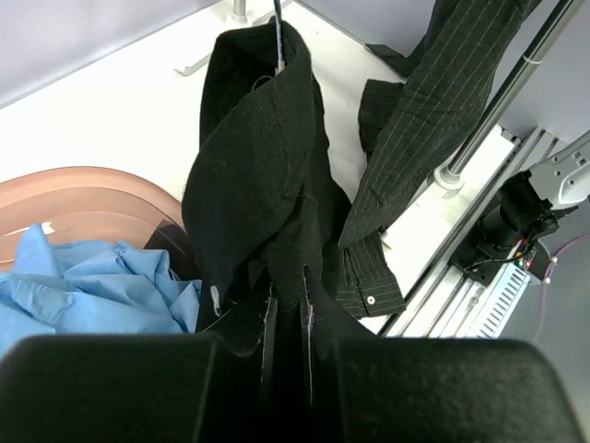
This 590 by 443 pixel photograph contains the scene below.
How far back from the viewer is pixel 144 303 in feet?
1.25

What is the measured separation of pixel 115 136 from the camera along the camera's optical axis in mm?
610

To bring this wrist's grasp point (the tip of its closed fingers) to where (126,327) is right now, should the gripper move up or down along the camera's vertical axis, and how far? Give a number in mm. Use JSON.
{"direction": "down", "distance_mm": 72}

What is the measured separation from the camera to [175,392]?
0.119 feet

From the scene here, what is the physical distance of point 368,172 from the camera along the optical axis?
0.41 meters

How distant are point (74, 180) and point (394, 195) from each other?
402mm

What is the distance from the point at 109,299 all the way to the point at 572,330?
0.64 m

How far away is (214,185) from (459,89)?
290 mm

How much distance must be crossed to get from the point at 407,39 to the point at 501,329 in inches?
25.02

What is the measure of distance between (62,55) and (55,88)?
0.07m

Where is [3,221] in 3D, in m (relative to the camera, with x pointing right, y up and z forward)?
(-0.365, 0.004, 0.442)

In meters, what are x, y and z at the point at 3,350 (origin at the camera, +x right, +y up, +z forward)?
(-0.027, -0.012, 0.033)

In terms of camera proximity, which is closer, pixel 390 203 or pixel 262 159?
pixel 262 159

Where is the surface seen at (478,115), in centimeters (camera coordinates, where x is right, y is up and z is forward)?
(19.1, 11.4, 37.3)

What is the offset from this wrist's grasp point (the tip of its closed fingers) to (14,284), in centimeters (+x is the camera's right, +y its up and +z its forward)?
(-23.2, -3.0, 14.5)

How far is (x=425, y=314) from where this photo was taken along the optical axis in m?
0.53

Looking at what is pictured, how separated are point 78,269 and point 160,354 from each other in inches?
17.44

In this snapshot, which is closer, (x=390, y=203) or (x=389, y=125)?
(x=389, y=125)

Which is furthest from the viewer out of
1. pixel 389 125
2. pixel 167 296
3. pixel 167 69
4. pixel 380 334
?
pixel 167 69

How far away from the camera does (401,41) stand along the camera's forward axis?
0.81 m

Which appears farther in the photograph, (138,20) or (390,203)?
(138,20)

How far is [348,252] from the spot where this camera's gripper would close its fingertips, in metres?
0.41

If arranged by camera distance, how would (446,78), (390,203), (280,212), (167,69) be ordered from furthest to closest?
(167,69) → (390,203) → (446,78) → (280,212)

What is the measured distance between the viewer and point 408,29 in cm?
78.3

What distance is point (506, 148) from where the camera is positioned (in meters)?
0.71

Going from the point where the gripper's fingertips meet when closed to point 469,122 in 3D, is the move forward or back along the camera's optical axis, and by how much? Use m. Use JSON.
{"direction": "forward", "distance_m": 0.224}

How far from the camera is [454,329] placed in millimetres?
523
